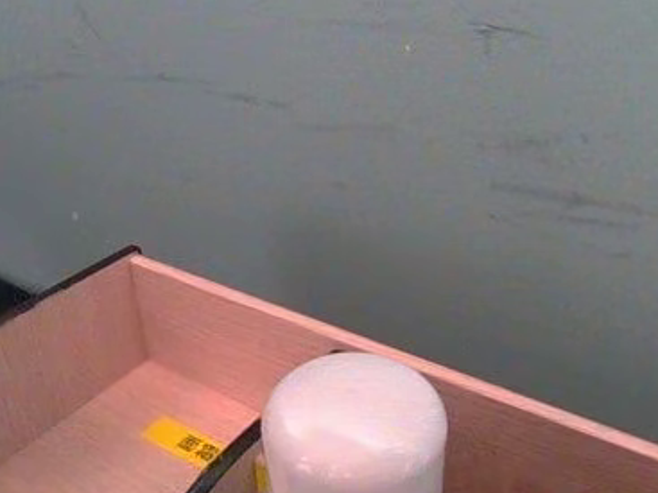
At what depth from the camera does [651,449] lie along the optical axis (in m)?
0.19

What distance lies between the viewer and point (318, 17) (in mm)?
307

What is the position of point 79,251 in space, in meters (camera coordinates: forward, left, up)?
(0.485, 0.171, -0.004)

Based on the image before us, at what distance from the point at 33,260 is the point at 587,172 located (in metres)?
0.41

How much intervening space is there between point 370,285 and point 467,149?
9.2 centimetres

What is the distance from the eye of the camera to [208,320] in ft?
0.92

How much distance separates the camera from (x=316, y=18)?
12.13 inches

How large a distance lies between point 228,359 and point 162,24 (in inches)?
6.90

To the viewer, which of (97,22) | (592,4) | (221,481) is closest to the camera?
(221,481)

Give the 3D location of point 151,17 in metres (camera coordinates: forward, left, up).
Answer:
(0.358, 0.087, 0.112)

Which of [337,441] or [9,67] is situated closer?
[337,441]

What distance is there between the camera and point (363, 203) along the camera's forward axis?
335 millimetres

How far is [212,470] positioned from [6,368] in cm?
10.7

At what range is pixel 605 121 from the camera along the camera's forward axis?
260 mm

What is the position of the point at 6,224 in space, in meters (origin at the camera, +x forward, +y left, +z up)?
(0.523, 0.238, 0.015)

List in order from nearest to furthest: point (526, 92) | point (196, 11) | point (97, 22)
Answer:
point (526, 92) → point (196, 11) → point (97, 22)

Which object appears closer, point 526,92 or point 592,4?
point 592,4

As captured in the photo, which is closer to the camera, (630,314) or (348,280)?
(630,314)

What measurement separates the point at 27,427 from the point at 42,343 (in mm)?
35

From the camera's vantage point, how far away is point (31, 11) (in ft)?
1.33

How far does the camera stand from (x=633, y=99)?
0.25 metres

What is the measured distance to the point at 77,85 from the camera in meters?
0.41

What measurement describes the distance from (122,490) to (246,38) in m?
0.20
